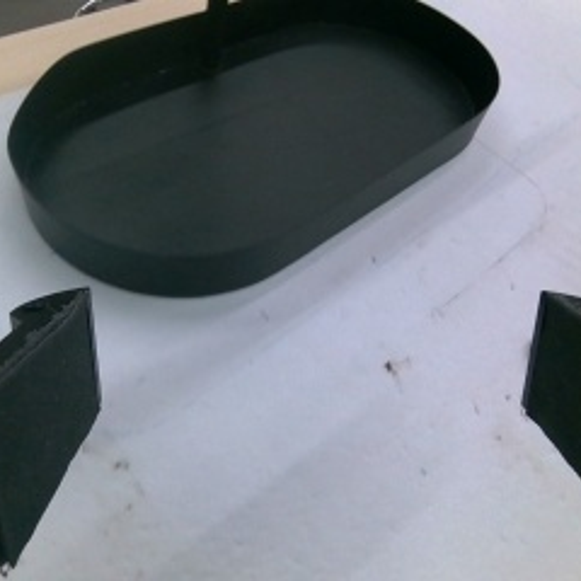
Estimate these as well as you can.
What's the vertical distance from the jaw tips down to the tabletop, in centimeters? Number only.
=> 9.8
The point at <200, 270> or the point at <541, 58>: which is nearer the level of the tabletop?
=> point at <541, 58>
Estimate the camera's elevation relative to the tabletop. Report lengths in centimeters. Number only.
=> 19.3
